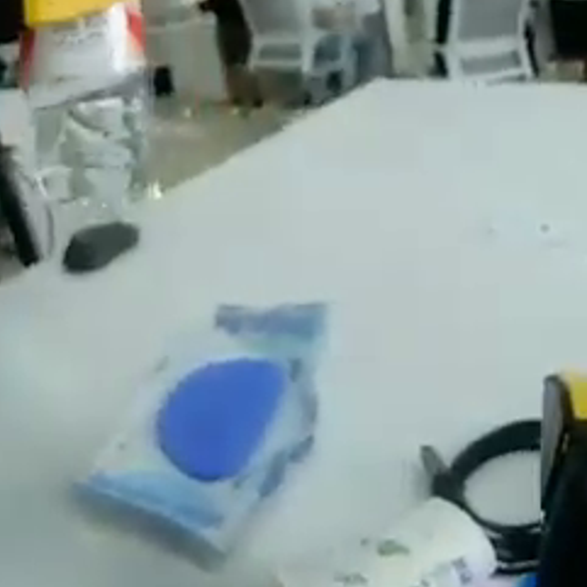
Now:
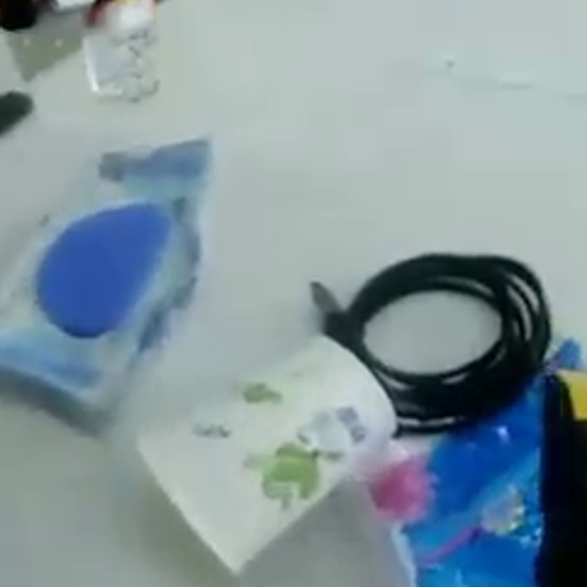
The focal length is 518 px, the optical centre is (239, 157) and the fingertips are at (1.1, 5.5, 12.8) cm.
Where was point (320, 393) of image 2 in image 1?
[440, 548]
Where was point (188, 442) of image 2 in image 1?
out of view
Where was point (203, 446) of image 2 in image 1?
out of view
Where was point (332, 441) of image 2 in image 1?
[446, 585]
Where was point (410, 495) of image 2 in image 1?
out of view
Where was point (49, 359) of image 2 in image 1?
[172, 498]
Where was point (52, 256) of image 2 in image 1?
[172, 401]
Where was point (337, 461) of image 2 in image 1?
out of view
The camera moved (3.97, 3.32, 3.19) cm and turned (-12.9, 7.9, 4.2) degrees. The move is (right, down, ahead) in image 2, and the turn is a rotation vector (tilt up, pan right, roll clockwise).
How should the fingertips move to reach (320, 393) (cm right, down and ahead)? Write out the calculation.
In image 1: (440, 548)
Lens distortion: too large to triangulate
Depth by eye ≈ 15.9 cm
Right of the camera ≈ 2.7 cm
Down from the camera ≈ 7.9 cm
Offset = (right, down, depth) - fingertips = (2.7, 7.9, 15.9) - (1.1, 5.5, 12.8) = (1.6, 2.4, 3.1) cm
Is that point where the fingertips would close? no
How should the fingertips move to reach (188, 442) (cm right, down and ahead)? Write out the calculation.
In image 1: out of view, so can't triangulate
Depth by eye ≈ 14.6 cm
Right of the camera ≈ -1.6 cm
Down from the camera ≈ 9.0 cm
Offset = (right, down, depth) - fingertips = (-1.6, 9.0, 14.6) - (1.1, 5.5, 12.8) = (-2.7, 3.5, 1.8) cm
Is that point where the fingertips would close? no
